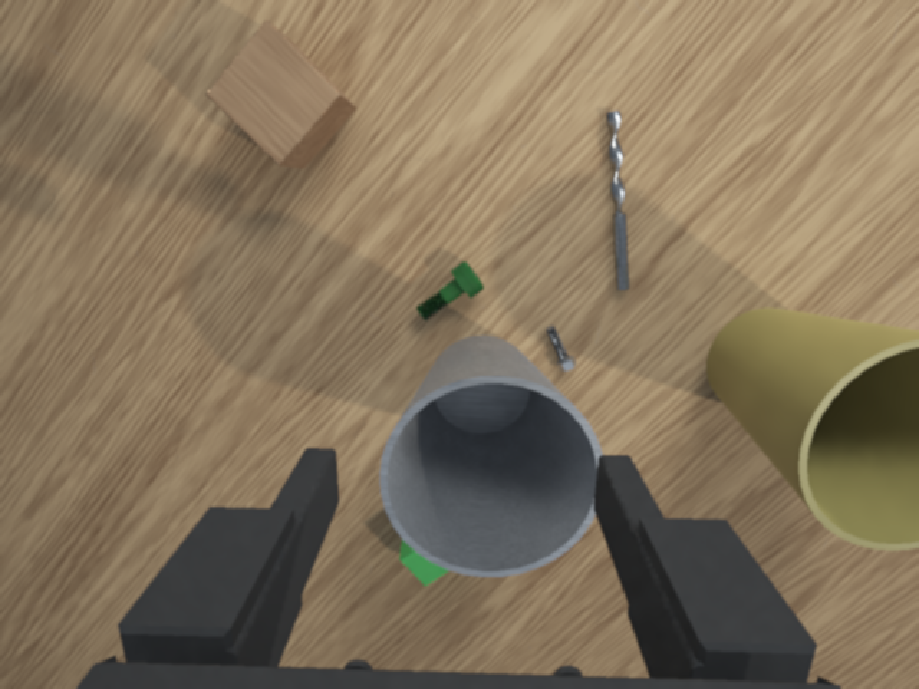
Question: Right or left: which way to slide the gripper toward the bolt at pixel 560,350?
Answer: right

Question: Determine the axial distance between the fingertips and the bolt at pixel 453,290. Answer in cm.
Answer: 14.2

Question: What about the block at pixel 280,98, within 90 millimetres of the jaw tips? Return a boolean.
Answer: false

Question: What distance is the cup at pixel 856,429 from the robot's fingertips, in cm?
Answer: 23.0

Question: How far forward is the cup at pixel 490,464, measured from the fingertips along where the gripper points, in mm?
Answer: 119

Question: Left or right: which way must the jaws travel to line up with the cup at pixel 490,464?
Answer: right

